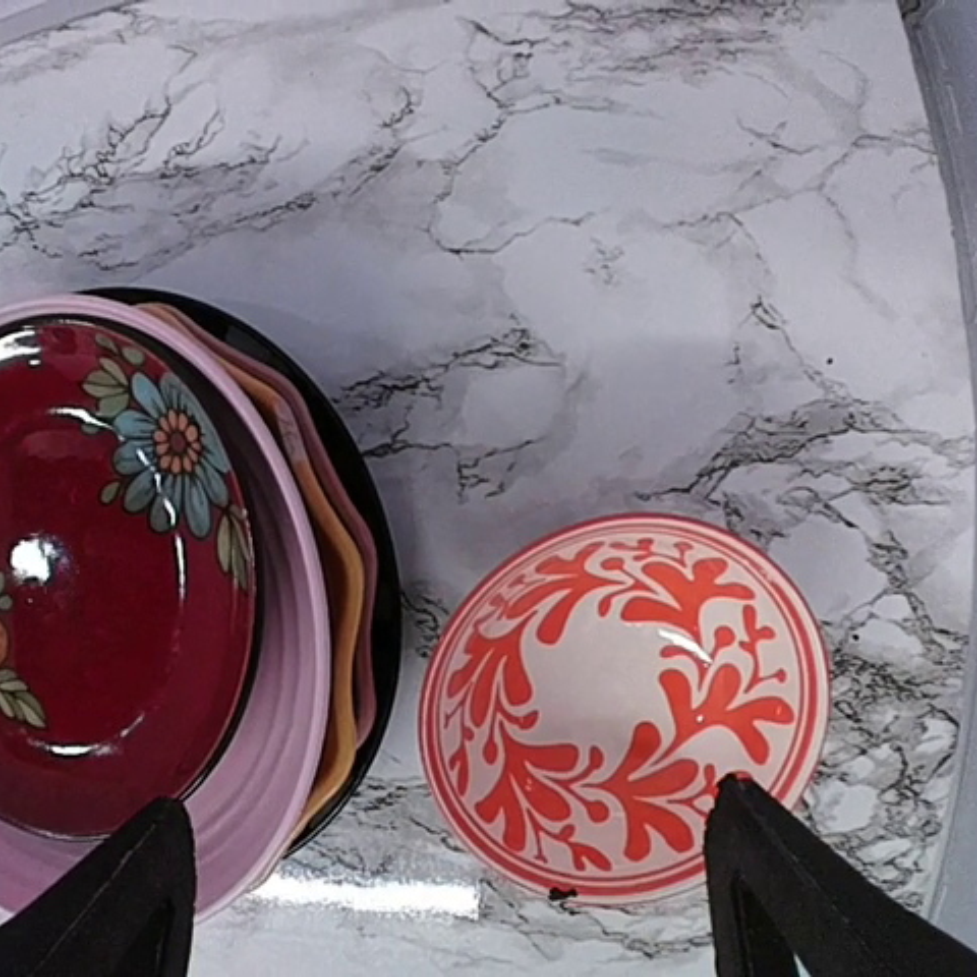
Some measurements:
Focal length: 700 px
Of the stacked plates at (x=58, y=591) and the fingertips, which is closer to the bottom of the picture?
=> the fingertips
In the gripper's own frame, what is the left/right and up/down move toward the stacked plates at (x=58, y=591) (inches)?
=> left: 4.6 and down: 1.1
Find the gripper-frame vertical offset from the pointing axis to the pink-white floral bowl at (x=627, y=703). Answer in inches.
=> down: 2.9
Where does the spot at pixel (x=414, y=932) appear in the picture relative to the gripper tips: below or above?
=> below
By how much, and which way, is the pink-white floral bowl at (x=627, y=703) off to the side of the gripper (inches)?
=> right: 2.4
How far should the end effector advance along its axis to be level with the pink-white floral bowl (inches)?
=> 4.0
